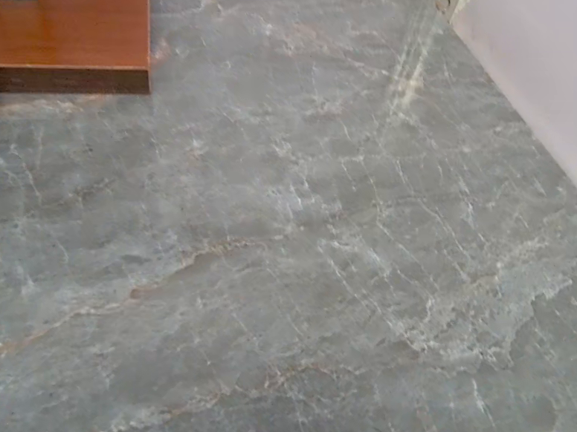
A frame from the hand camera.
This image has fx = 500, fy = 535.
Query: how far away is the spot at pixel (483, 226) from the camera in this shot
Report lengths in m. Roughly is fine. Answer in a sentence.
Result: The spot at pixel (483, 226) sits about 0.28 m away.
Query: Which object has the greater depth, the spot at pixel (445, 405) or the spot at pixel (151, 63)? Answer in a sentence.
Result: The farther one is the spot at pixel (151, 63).
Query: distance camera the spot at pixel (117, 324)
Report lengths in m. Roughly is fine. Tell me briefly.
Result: Roughly 0.20 m.
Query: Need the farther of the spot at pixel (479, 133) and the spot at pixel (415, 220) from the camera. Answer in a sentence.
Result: The spot at pixel (479, 133) is further.
